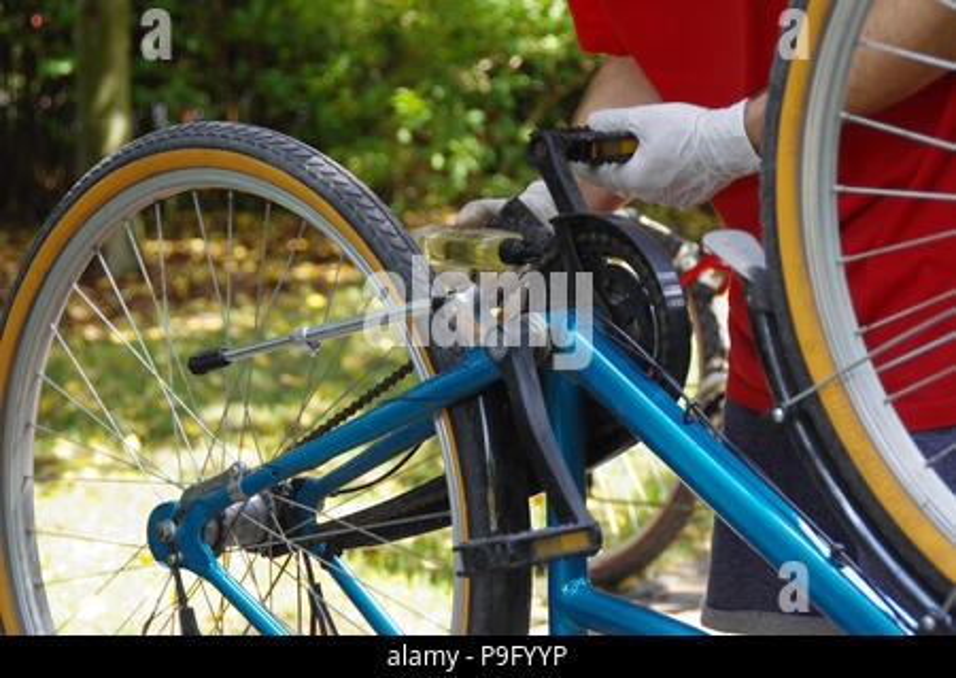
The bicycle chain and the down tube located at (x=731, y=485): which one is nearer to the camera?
The down tube.

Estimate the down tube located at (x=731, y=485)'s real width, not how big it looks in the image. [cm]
Approx. 4 cm.

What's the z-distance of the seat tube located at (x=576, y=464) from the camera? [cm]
Approx. 162 cm.

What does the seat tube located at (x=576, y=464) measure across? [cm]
Approx. 3 cm.

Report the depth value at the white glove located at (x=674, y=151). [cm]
Approx. 162 cm.

